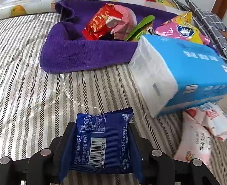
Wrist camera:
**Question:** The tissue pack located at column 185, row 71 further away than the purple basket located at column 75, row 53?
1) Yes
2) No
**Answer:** 2

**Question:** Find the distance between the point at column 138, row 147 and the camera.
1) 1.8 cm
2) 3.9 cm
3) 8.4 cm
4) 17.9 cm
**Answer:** 3

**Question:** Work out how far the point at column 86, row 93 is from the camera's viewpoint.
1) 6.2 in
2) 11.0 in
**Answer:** 1

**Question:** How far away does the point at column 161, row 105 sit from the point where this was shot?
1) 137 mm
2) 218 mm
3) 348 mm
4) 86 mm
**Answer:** 1

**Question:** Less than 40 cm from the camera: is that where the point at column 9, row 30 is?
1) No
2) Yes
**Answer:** 2

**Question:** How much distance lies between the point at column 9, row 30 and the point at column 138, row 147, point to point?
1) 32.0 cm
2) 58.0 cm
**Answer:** 1

